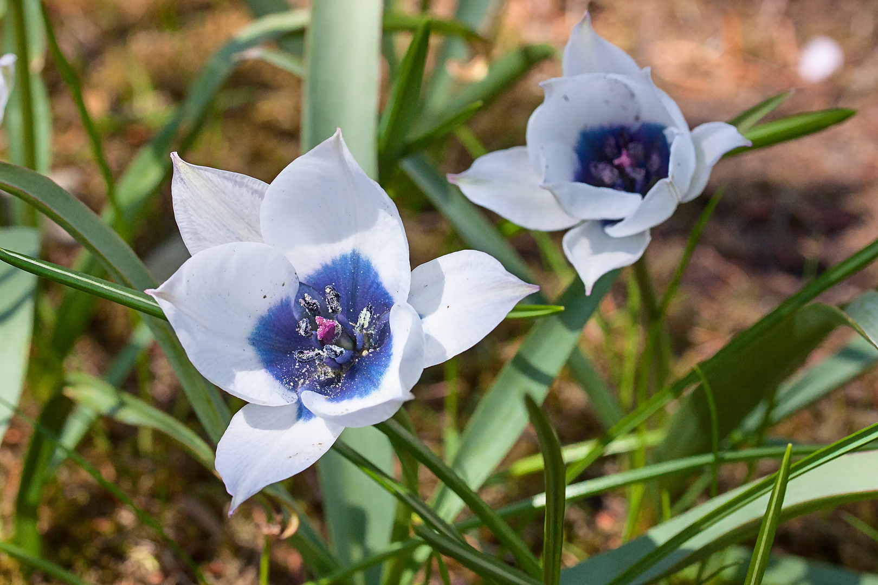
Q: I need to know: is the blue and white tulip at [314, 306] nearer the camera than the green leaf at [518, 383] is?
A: Yes
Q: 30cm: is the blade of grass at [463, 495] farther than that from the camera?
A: No
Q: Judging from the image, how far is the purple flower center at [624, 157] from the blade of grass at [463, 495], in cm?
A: 6.9
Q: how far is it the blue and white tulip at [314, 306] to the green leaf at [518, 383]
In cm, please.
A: 4.9
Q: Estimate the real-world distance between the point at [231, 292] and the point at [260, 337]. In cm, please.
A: 0.9
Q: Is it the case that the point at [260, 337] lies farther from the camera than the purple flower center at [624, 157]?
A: No
